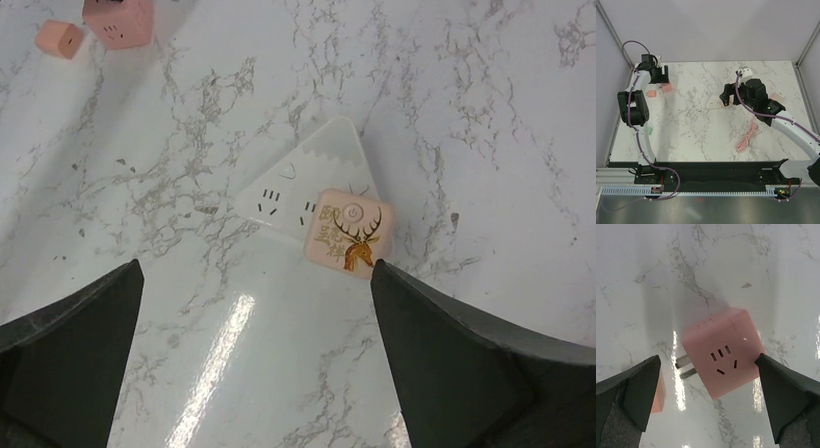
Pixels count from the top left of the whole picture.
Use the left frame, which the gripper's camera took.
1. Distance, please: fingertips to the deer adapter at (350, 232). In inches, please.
Around 6 inches, I'd say.
